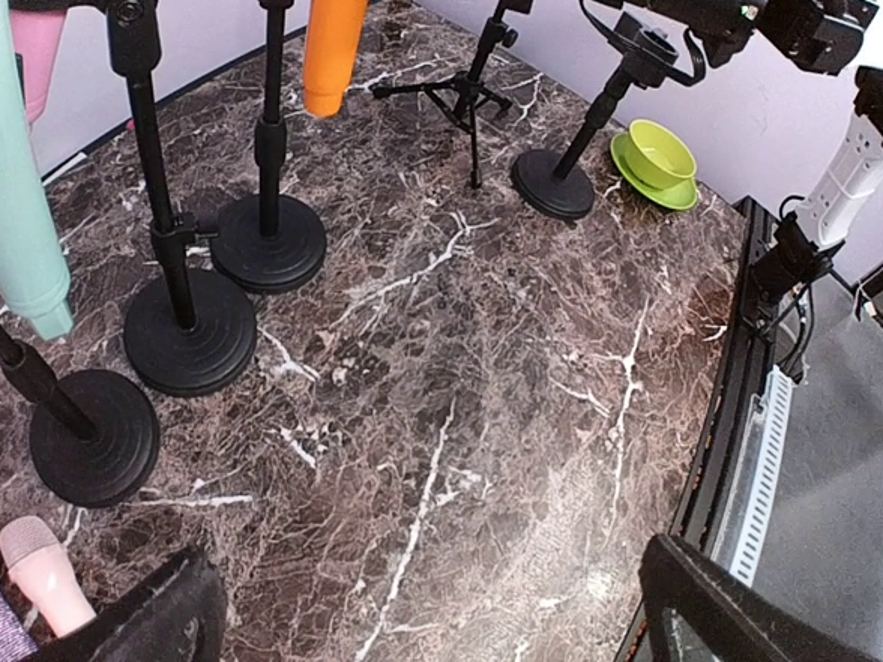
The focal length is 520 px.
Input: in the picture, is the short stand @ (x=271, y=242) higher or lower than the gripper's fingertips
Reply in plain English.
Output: The short stand @ (x=271, y=242) is higher in the picture.
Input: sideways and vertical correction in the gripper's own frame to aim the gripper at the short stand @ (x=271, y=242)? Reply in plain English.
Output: The sideways and vertical offset from the gripper's axis to the short stand @ (x=271, y=242) is 14.0 centimetres to the left and 4.3 centimetres down.
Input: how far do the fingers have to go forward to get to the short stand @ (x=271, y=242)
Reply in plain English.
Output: About 36.4 centimetres.
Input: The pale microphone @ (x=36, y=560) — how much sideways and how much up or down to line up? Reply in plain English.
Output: That's 25.4 centimetres to the left and 16.3 centimetres down.
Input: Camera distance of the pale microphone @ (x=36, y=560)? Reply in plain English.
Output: 24.0 centimetres.
